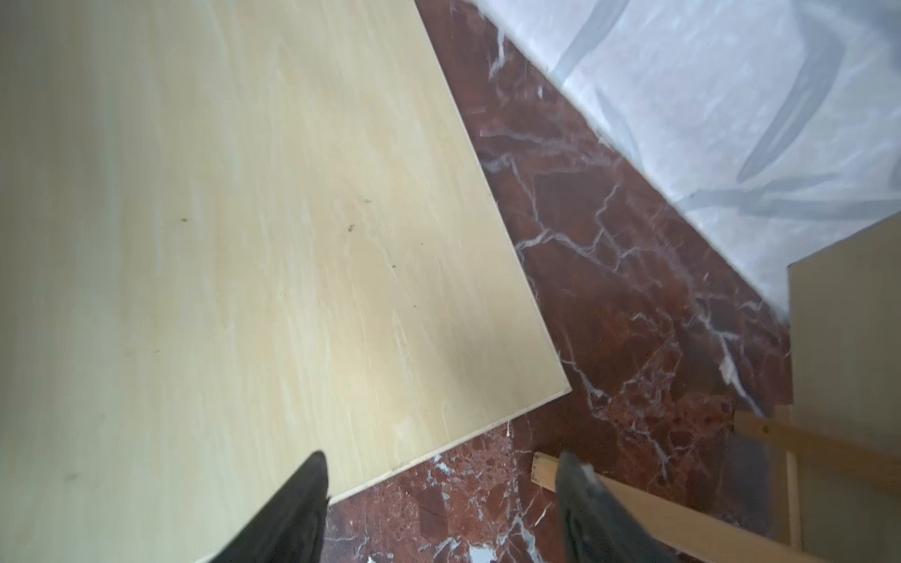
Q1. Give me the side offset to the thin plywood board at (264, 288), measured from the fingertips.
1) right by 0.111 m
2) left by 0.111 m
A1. 2) left by 0.111 m

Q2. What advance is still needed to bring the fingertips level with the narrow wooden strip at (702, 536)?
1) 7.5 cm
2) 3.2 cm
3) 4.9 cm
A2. 2) 3.2 cm

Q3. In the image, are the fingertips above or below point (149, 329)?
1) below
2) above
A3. 1) below

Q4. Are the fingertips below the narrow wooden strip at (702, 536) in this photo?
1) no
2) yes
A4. 1) no

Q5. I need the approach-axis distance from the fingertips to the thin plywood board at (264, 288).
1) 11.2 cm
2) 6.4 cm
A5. 1) 11.2 cm

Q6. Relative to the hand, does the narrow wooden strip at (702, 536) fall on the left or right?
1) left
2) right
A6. 2) right

